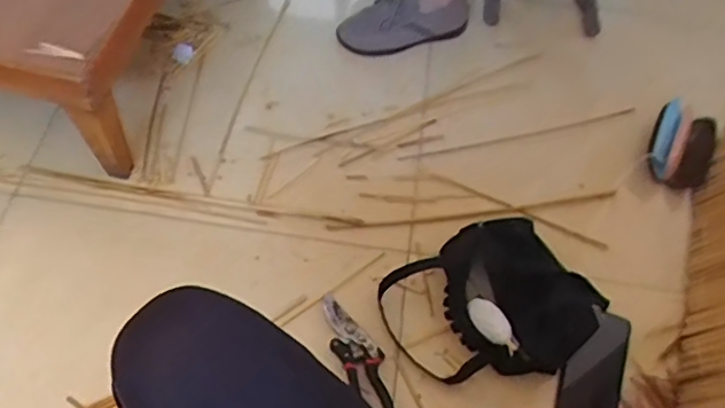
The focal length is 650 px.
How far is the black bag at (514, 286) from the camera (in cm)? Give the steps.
Endpoints: (440, 249), (558, 369)
Real span ≈ 22.8 cm
Apparent span = √((558 - 440)² + (369 - 249)²) = 168 px
Distance = focal length × real span / apparent span = 650 × 22.8 / 168 = 88.2 cm
